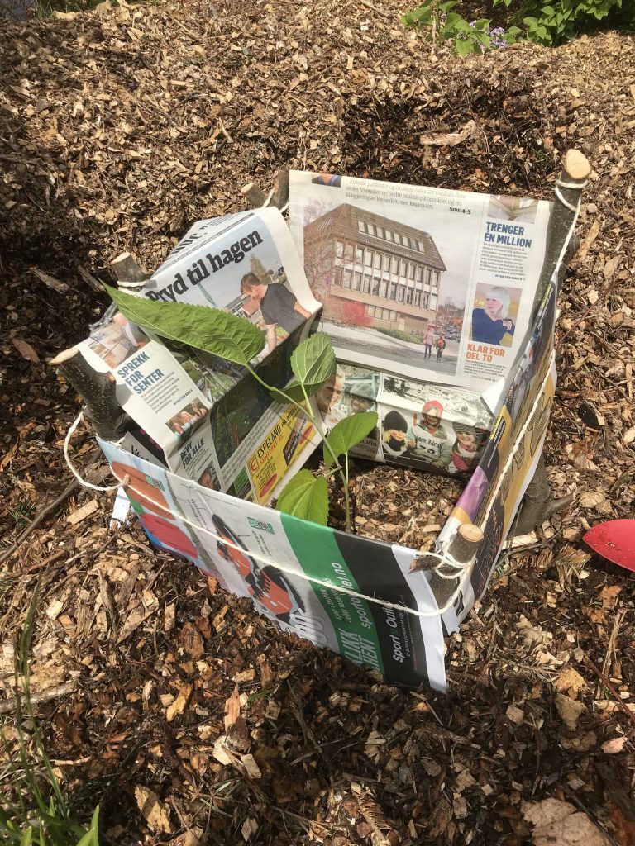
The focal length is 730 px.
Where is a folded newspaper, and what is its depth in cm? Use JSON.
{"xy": [206, 386], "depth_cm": 68.6}
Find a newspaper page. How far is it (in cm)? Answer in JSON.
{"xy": [508, 457], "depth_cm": 64.7}
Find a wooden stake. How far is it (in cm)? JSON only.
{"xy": [563, 216], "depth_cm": 66.7}
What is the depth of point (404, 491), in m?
0.90
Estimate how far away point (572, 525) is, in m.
0.83
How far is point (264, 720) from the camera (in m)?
0.71
